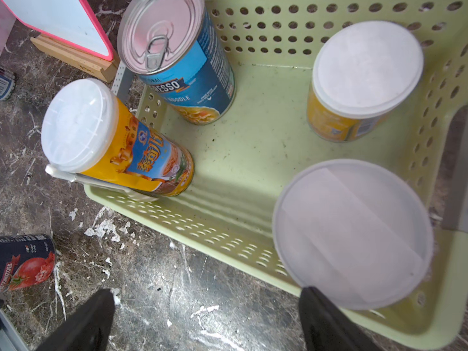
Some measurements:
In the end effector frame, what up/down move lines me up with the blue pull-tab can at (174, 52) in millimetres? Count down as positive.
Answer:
-95
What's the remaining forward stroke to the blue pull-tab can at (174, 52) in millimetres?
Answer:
138
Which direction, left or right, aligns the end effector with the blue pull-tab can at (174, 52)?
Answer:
left
